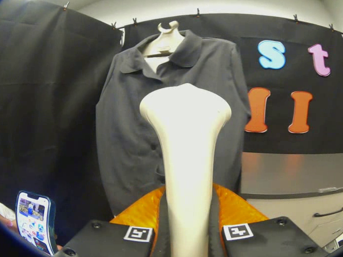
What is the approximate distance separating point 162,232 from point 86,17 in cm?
148.5

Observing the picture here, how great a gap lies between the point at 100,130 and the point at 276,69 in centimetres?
110.7

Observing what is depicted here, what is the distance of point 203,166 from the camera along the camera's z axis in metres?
0.122

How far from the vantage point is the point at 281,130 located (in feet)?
3.037

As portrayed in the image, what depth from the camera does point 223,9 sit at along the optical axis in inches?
39.68

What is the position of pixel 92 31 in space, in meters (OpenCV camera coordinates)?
(-0.667, -0.864, 0.964)

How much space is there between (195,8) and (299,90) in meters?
1.225

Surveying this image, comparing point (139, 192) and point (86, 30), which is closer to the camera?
point (139, 192)

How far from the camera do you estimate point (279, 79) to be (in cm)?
86.5

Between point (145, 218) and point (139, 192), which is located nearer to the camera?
point (145, 218)

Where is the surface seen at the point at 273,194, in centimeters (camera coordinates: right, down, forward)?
(26.4, 20.9, 33.8)

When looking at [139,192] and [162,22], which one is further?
[162,22]

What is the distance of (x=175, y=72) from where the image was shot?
0.417 meters

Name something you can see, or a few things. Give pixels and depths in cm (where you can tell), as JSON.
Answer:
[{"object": "phone", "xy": [35, 222]}, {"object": "pale hanger", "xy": [165, 41]}, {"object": "grey-topped cabinet", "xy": [314, 177], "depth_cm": 37.5}, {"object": "dark grey button-front shirt", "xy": [135, 132], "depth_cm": 46.9}, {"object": "cream-white plastic garment steamer", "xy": [186, 153], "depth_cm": 12.4}]

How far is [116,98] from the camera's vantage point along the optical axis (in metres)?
0.489

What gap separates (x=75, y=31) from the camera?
81.0 cm

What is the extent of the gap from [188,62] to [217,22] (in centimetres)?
97.8

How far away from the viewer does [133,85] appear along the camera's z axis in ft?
1.520
